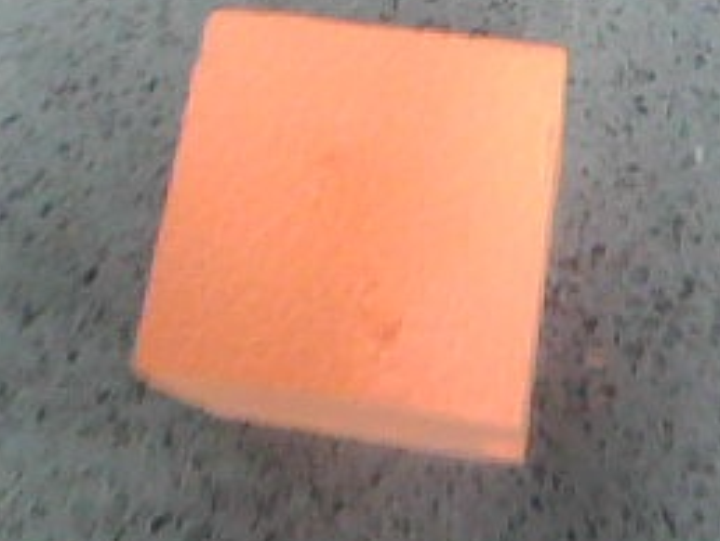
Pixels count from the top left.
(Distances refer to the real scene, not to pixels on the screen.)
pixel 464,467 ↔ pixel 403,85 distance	8.2cm.
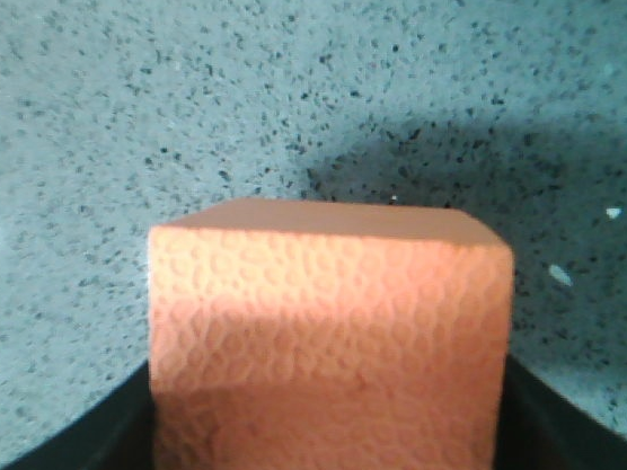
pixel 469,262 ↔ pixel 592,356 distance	9.6cm.
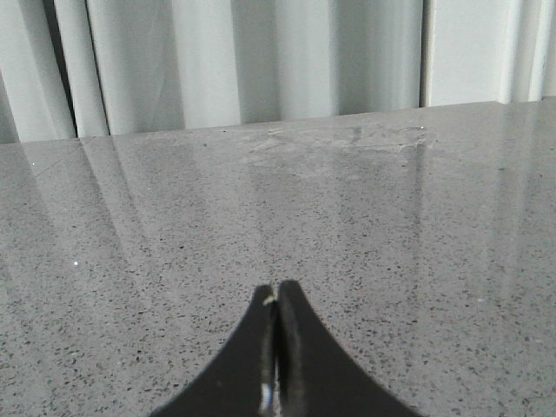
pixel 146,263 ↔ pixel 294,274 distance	11.7cm.
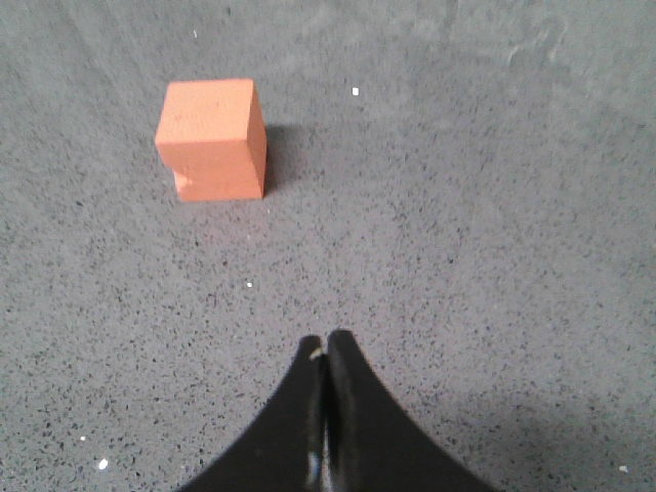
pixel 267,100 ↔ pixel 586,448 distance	33.3cm.
